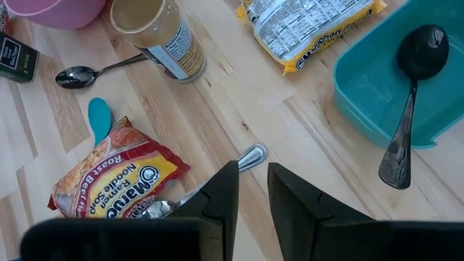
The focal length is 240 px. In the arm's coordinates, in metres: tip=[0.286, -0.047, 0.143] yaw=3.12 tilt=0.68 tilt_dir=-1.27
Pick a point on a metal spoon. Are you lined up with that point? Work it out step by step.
Metal spoon: pixel (254, 156)
Going straight down, the gripper lands at: (277, 187)
Error right in the picture ≈ -0.024 m
Error up in the picture ≈ 0.035 m
Picture right, in the arm's axes = (cos(yaw), sin(yaw)) = (cos(3.12), sin(3.12)) = (-1.000, 0.022)
Picture up, in the arm's axes = (-sin(yaw), cos(yaw)) = (-0.022, -1.000)
Move = error right * picture right + error up * picture up = -0.024 * (-1.000, 0.022) + 0.035 * (-0.022, -1.000) = (0.023, -0.036) m
Goal = tip + move = (0.286, -0.047) + (0.023, -0.036) = (0.309, -0.083) m
Distance to move = sqrt(0.023^2 + (-0.036)^2) = 0.043 m
Lined up (within 0.02 m)? 0.043 >= 0.02, so no
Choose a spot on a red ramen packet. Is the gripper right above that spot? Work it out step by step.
Red ramen packet: pixel (110, 188)
Going straight down, the gripper lands at: (277, 187)
Error right in the picture ≈ -0.171 m
Error up in the picture ≈ -0.001 m
Picture right, in the arm's axes = (cos(yaw), sin(yaw)) = (cos(3.12), sin(3.12)) = (-1.000, 0.022)
Picture up, in the arm's axes = (-sin(yaw), cos(yaw)) = (-0.022, -1.000)
Move = error right * picture right + error up * picture up = -0.171 * (-1.000, 0.022) + (-0.001) * (-0.022, -1.000) = (0.171, -0.003) m
Goal = tip + move = (0.286, -0.047) + (0.171, -0.003) = (0.457, -0.050) m
Distance to move = sqrt(0.171^2 + (-0.003)^2) = 0.171 m
Lined up (within 0.02 m)? 0.171 >= 0.02, so no
